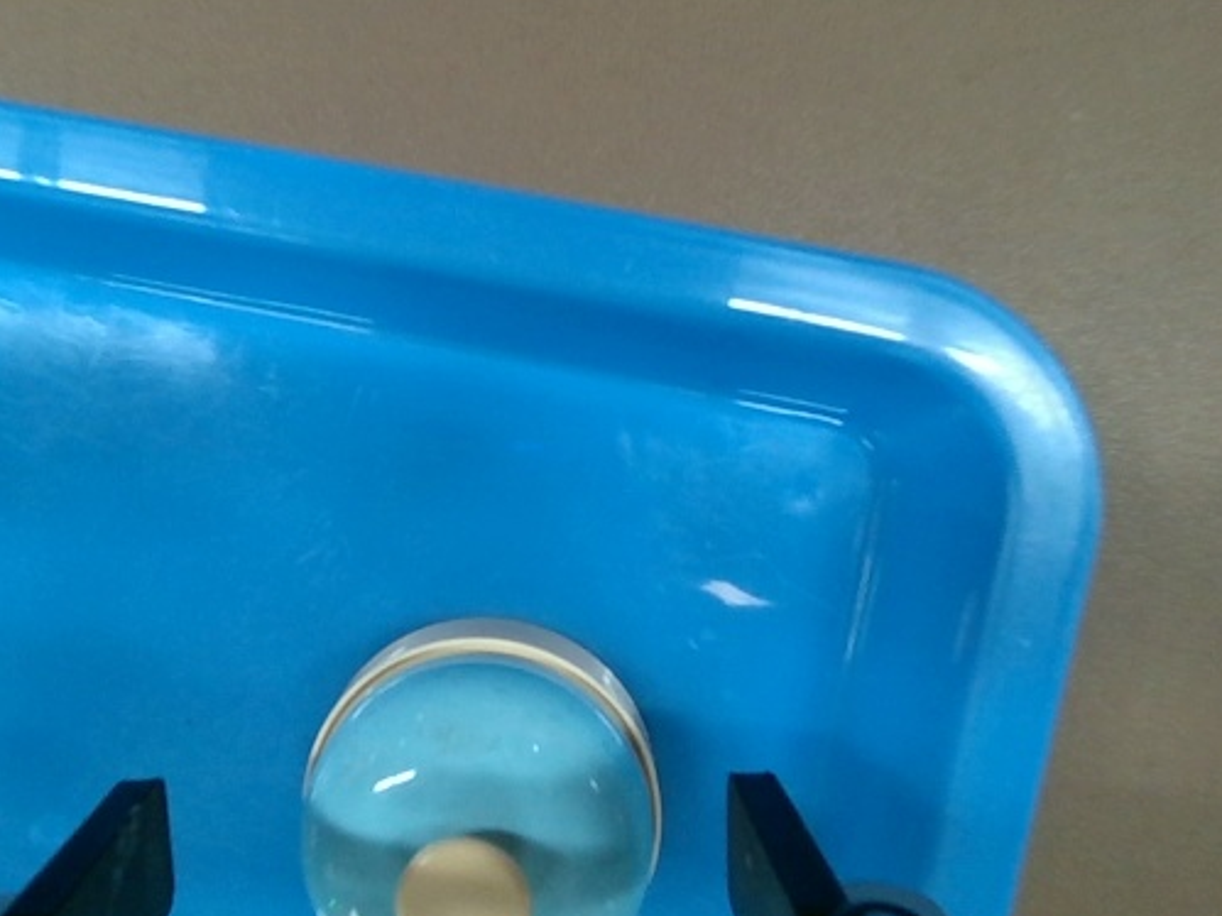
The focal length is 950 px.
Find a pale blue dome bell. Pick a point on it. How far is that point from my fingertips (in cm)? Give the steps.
Where the fingertips would meet: pixel (447, 792), depth ≈ 16.4 cm
Pale blue dome bell: pixel (481, 819), depth ≈ 14.1 cm
Forward = object depth − fingertip depth = 14.1 − 16.4 = -2.3 cm
Right of the fingertips ≈ 0.6 cm
Down from the fingertips ≈ -0.4 cm
Distance = √(forward² + right² + down²) = √((-2.3)² + 0.6² + (-0.4)²) = 2.4 cm
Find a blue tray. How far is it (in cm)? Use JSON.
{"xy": [1032, 589], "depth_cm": 14.3}
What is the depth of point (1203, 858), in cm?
17.4
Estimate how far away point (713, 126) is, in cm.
17.1
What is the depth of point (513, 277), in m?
0.14
